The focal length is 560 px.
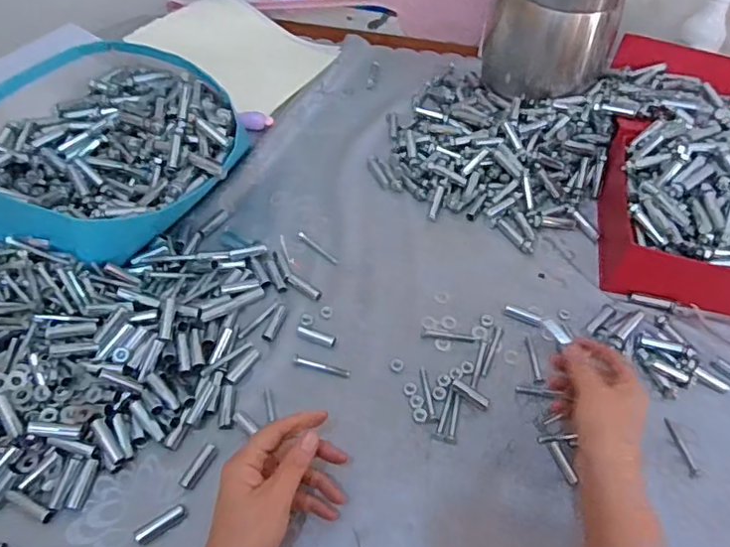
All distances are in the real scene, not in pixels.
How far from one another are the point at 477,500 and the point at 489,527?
0.023 metres

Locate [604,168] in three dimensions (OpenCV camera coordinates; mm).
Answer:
(297, -129, 686)

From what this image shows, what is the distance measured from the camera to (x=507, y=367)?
0.538 m

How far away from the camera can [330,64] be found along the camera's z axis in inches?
32.78

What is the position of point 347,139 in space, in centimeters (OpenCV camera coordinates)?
(-2.2, -17.4, 73.6)

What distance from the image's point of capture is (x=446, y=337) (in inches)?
21.90

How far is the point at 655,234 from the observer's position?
21.63 inches

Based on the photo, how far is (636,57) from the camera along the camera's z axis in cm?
76.9

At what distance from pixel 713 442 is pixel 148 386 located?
51.7cm

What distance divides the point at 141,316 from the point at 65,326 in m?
0.064

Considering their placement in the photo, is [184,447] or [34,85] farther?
[34,85]

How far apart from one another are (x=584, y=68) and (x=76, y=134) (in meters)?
0.635

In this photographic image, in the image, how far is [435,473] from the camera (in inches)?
18.55

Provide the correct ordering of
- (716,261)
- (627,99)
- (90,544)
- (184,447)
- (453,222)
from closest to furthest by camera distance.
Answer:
(90,544) < (184,447) < (716,261) < (453,222) < (627,99)

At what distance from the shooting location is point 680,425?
0.508 m

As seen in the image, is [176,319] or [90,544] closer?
[90,544]

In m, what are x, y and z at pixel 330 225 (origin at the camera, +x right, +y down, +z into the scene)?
(-0.039, -0.054, 0.649)

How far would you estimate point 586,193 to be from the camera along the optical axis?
2.255ft

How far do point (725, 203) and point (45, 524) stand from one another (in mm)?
677

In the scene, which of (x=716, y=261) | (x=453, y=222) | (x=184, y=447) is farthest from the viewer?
(x=453, y=222)

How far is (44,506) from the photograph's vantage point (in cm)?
44.7

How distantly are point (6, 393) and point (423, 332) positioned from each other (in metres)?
0.371

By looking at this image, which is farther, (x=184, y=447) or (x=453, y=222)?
(x=453, y=222)
